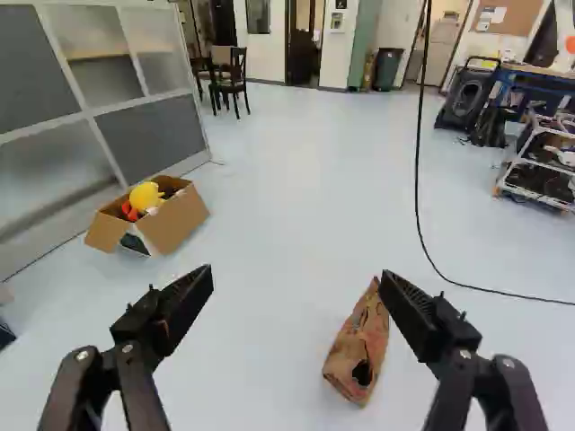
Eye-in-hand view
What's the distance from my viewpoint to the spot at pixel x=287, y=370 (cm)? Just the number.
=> 86
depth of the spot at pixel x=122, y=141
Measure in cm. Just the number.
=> 142
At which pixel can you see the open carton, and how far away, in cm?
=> x=175, y=225, 127 centimeters
